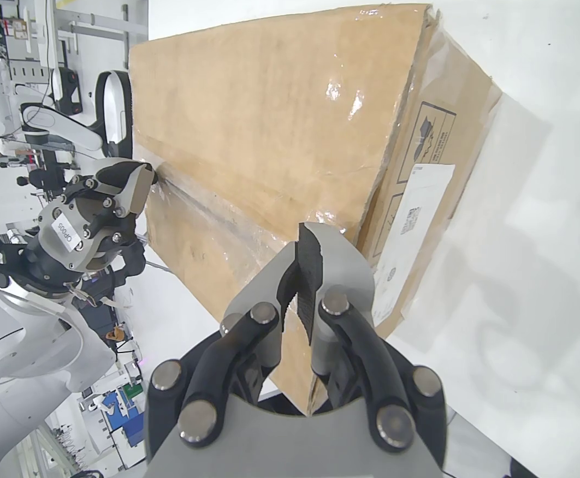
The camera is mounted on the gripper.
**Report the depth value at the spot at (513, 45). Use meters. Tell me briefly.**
From the viewpoint of this photo, the spot at (513, 45) is 0.170 m away.

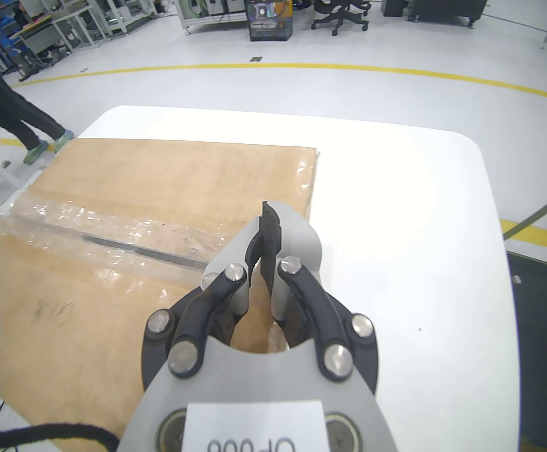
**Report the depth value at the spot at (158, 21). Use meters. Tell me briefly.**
From the viewpoint of this photo, the spot at (158, 21) is 3.530 m away.

